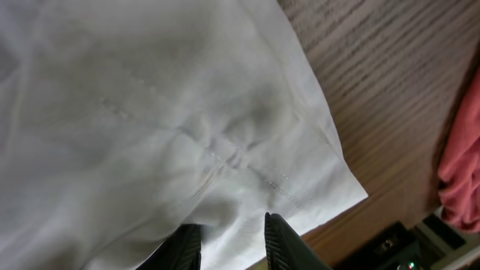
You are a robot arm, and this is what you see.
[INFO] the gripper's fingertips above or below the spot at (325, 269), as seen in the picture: above
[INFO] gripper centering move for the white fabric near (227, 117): left by 0.3 centimeters; up by 4.5 centimeters
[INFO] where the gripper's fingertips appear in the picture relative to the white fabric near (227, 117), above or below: below
